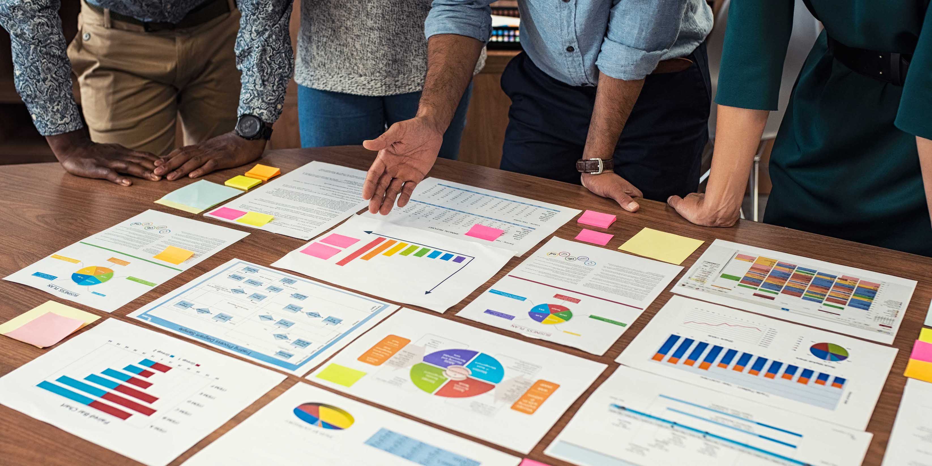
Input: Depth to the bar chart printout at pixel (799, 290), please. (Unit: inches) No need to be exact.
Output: 59 in from the camera.
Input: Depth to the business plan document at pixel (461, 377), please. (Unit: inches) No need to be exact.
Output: 52 in from the camera.
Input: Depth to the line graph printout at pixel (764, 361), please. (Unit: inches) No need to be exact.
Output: 53 in from the camera.
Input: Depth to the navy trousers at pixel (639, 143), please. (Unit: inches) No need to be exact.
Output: 77 in from the camera.
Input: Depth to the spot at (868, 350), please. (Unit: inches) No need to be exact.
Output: 54 in from the camera.
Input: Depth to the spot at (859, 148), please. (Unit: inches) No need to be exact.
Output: 65 in from the camera.
